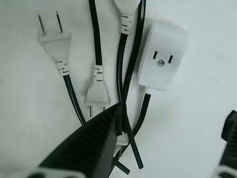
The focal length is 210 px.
[request] What's the straight distance from the white outlet cube located at (161, 57) over to the white table located at (227, 28)?
[reply] approx. 5.7 cm
[request] So how long's the white outlet cube located at (161, 57)?
[reply] approx. 5.5 cm
[request] Teleop here, how wide is the white outlet cube located at (161, 57) so I can set the jaws?
[reply] approx. 3.1 cm
[request] Please report the distance between the lens and the lone plug located at (54, 42).
[reply] approx. 17.9 cm
